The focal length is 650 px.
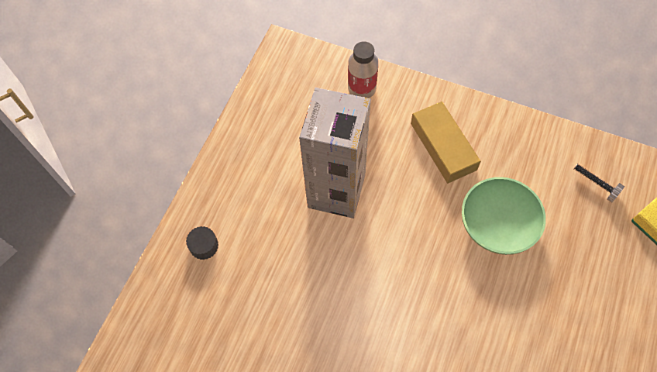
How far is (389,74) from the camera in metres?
1.020

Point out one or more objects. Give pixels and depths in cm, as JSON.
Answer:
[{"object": "block", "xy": [445, 142], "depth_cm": 93.1}, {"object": "box", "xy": [335, 151], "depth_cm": 75.0}, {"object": "bowl", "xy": [503, 215], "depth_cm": 91.0}, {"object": "cap", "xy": [202, 242], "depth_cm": 88.0}]

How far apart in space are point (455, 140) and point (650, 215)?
0.919 feet

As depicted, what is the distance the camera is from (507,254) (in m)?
0.860

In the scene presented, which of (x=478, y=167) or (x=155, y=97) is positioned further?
(x=155, y=97)

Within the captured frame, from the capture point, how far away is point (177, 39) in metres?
1.847

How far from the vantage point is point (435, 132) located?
0.939 metres

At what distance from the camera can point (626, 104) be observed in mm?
1728

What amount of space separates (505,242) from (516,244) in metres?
0.015

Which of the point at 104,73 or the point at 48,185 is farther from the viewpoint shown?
the point at 104,73

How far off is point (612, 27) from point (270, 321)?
1.458 metres

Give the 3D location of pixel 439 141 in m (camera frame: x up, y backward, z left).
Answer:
(0.064, -0.932, -0.160)

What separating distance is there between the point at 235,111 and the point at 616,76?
3.997 feet

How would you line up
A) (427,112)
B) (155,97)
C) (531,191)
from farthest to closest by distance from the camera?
(155,97) → (427,112) → (531,191)

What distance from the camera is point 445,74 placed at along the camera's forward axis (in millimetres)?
1778

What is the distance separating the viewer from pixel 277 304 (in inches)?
34.06

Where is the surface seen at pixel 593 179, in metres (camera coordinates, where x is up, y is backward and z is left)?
(0.009, -0.918, -0.374)

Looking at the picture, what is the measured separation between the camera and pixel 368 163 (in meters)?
0.954
